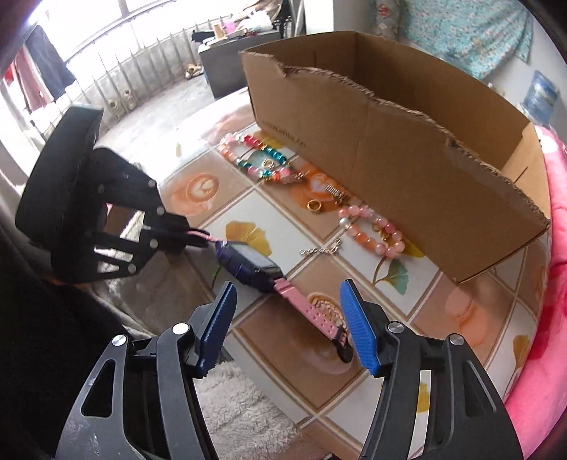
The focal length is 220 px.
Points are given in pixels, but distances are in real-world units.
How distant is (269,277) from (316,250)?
5.3 cm

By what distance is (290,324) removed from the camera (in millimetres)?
157

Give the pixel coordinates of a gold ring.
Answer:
[314,206]

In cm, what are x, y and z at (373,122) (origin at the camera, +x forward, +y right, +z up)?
(12.6, 5.6, 7.5)

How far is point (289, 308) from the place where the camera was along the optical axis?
0.536 feet

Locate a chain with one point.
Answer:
(319, 249)

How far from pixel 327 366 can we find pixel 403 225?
5.24 inches

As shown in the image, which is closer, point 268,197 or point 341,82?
point 341,82

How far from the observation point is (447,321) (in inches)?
5.53

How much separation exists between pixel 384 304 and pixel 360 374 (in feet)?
0.192

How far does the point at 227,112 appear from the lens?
0.305 m

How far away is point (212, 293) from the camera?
17.1 cm

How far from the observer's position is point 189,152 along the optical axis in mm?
266

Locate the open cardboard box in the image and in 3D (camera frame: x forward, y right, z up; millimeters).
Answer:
(408, 149), at (119, 76, 55)

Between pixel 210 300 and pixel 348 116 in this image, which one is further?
pixel 210 300

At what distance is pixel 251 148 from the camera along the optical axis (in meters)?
0.253

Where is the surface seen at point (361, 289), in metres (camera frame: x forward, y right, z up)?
(0.164, 0.057, -0.044)

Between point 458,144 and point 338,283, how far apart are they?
132 mm

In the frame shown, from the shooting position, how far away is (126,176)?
0.452ft

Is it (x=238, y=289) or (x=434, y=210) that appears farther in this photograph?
(x=238, y=289)
